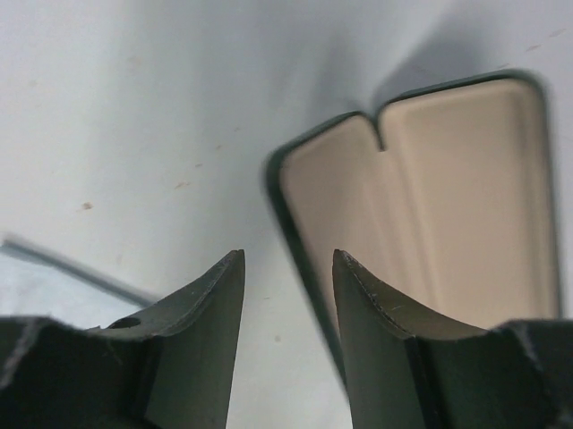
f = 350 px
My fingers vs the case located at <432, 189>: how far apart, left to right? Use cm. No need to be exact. 8 right
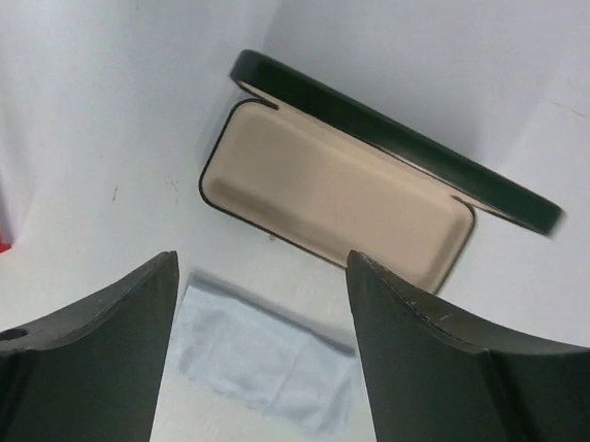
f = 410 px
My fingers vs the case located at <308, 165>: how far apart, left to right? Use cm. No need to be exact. 3 right
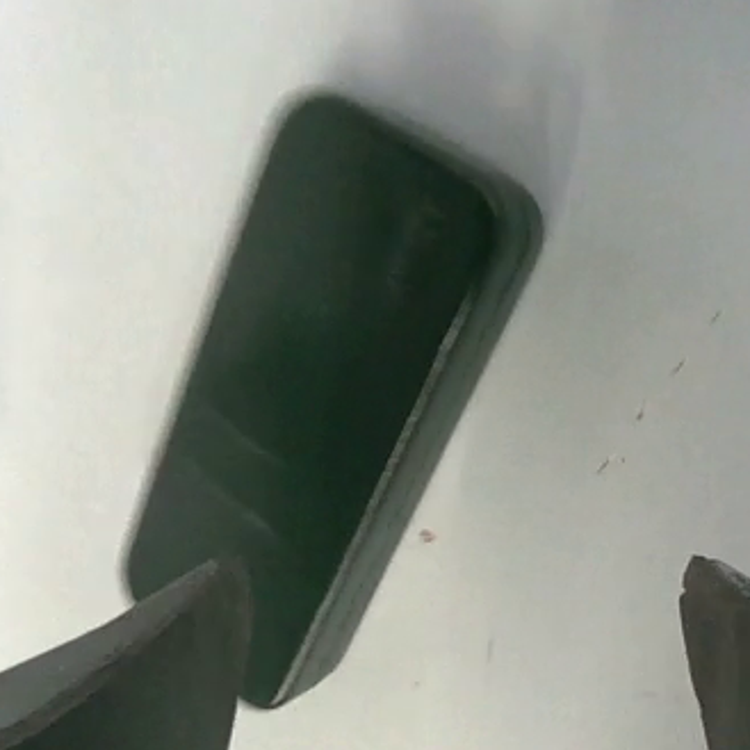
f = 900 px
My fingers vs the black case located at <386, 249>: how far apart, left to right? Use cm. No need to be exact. 2 left
